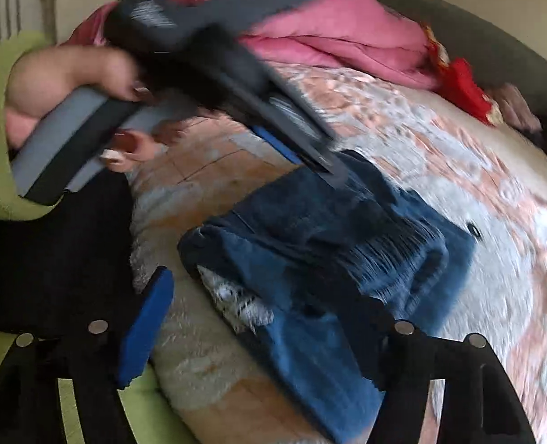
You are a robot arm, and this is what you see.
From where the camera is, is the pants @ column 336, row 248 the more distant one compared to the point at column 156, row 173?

no

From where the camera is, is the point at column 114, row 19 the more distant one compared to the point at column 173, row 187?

no

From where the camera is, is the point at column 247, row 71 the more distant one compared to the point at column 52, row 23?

no

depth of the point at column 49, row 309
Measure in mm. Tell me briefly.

About 144 millimeters.

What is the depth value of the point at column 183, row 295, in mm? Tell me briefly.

Approximately 205 millimeters.

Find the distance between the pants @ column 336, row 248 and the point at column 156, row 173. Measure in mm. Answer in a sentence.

They're about 206 millimeters apart.

